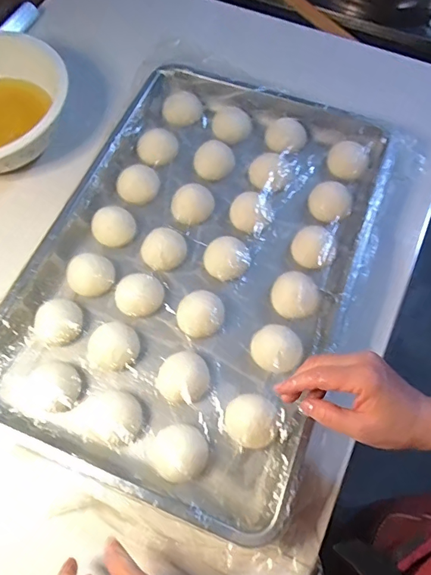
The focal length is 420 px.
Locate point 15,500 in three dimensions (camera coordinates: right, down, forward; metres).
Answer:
(-0.225, 0.241, 0.476)

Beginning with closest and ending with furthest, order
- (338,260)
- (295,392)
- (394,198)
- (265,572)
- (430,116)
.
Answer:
1. (295,392)
2. (265,572)
3. (338,260)
4. (394,198)
5. (430,116)

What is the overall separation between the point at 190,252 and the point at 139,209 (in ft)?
0.341

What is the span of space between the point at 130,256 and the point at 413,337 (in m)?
1.266

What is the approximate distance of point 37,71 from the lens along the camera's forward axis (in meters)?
0.669

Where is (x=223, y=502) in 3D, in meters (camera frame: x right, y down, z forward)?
(0.008, 0.227, 0.446)

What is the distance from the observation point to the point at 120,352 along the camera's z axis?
0.511 meters

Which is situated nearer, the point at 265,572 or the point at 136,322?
the point at 265,572

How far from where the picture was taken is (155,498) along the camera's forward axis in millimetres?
429

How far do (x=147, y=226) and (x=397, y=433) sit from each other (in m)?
0.424

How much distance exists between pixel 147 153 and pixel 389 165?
35.2 cm

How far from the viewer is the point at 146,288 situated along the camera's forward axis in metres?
0.541

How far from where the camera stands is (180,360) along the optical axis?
1.629 ft

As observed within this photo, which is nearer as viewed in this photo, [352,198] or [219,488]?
[219,488]

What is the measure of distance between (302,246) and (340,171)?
0.156 metres

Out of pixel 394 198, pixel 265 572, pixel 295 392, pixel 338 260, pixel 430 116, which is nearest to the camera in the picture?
pixel 295 392

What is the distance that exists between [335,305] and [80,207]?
365mm

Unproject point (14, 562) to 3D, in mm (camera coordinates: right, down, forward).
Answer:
(-220, 300, 462)

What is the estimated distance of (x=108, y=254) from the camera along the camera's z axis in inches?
23.52

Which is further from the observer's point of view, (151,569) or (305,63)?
(305,63)

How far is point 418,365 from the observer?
1496 millimetres

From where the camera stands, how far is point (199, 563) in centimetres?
44.7

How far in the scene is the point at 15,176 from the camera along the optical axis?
664 millimetres
